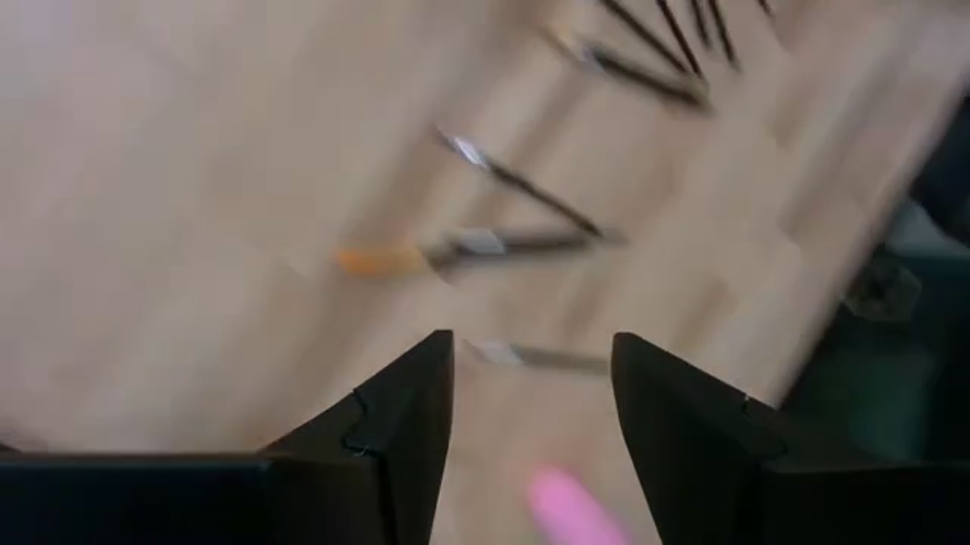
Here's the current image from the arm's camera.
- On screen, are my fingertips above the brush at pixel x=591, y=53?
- No.
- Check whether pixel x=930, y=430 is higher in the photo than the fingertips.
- No.
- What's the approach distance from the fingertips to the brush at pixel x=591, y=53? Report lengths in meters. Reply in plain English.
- 0.306 m more.
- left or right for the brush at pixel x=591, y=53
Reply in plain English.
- Should be right.
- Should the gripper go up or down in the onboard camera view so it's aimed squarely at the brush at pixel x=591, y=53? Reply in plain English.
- It has to go up to point at the brush at pixel x=591, y=53.
